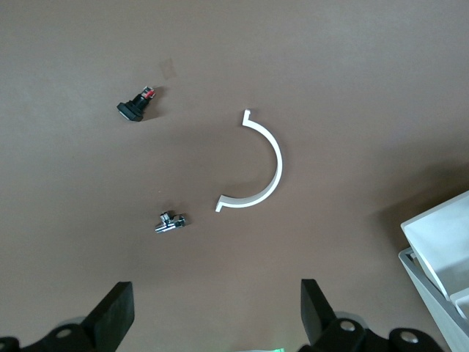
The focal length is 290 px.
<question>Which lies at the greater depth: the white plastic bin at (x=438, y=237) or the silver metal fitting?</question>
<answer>silver metal fitting</answer>
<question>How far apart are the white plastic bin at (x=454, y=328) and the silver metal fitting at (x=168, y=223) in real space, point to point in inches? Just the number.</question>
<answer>19.8</answer>
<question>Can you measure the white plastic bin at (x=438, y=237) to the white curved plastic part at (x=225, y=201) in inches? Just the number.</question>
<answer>14.2</answer>
